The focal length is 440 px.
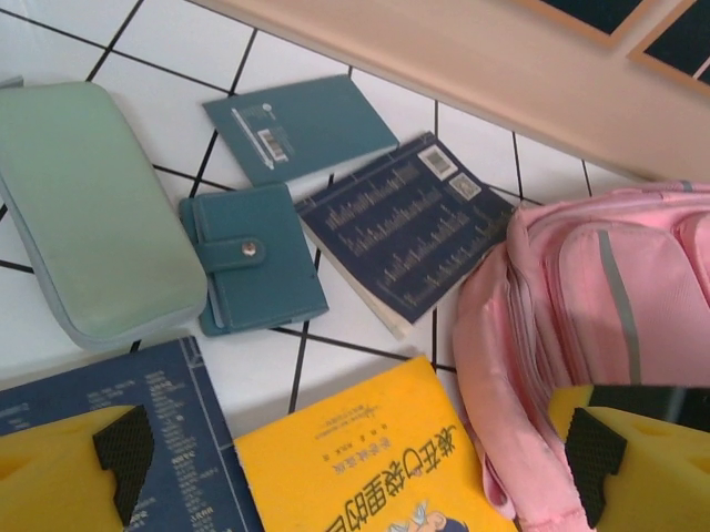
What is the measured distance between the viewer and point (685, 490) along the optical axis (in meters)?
0.06

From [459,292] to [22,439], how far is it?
31.9cm

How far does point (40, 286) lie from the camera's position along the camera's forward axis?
239 mm

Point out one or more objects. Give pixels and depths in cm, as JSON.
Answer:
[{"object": "mint pencil case", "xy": [89, 211], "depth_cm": 23.9}, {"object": "yellow book", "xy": [366, 466], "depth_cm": 25.7}, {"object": "navy book", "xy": [416, 227], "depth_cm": 36.9}, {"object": "teal wallet", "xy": [255, 261], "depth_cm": 29.2}, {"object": "teal notebook", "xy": [300, 126], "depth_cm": 37.4}]

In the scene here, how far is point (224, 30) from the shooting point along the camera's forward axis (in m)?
0.41

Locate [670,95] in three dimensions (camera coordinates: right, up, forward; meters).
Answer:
(0.356, 0.194, 0.486)

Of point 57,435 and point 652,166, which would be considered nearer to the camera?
point 57,435

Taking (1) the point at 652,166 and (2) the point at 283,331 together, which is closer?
(2) the point at 283,331

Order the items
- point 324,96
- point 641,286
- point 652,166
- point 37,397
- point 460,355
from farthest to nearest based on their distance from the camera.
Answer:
1. point 652,166
2. point 324,96
3. point 641,286
4. point 460,355
5. point 37,397

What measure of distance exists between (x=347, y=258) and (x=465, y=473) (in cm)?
16.6

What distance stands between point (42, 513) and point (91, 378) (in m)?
0.20

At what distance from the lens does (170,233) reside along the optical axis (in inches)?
9.94

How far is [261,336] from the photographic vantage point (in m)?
0.29

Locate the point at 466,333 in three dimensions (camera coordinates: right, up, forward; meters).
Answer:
(0.080, -0.046, 0.310)

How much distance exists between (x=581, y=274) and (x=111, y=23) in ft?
1.44

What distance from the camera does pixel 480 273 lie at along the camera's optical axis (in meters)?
0.35

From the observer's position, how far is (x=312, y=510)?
23.5 cm

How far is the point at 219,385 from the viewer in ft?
0.87
